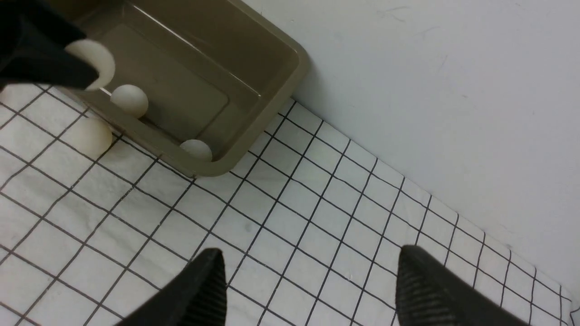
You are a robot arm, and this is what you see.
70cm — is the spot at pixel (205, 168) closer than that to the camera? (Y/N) Y
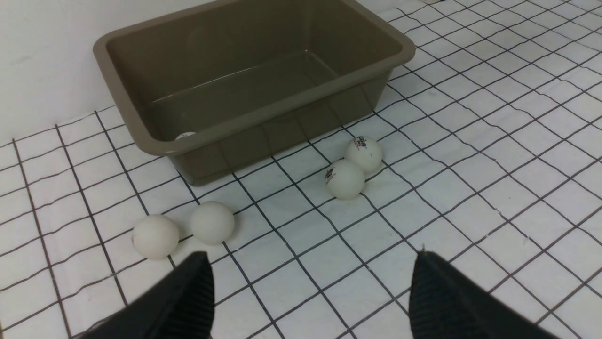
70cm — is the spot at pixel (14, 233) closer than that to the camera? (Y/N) Y
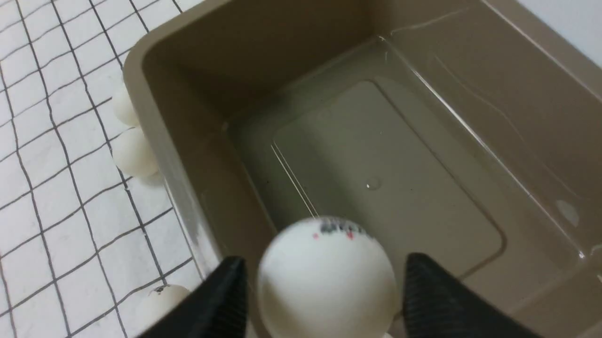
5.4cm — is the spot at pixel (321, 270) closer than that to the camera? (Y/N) N
